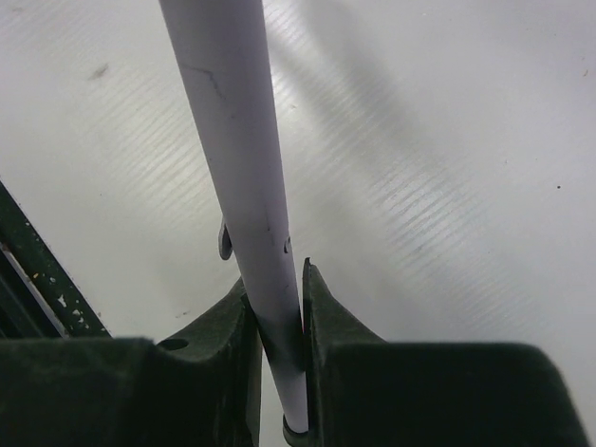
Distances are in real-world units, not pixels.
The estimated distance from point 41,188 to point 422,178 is 211 mm.
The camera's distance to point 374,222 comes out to 190 mm.
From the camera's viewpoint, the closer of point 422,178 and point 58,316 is point 422,178.
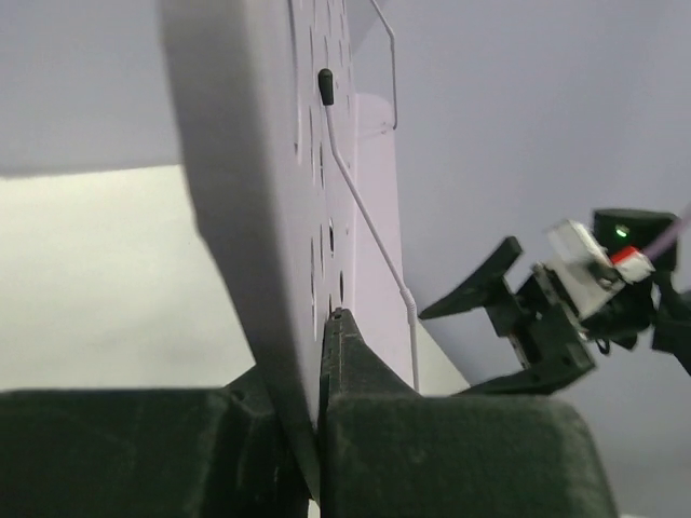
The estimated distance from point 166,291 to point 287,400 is 579 mm.
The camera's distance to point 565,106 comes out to 657 mm.
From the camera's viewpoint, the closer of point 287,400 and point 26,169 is point 287,400.
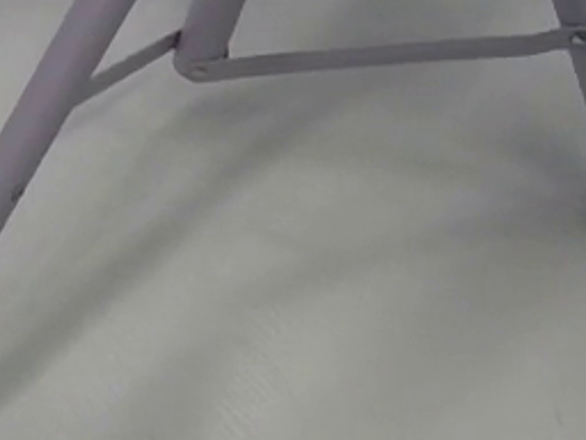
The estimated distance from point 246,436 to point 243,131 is 149 mm.
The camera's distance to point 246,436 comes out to 352 mm.
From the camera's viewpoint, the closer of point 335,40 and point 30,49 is point 30,49.
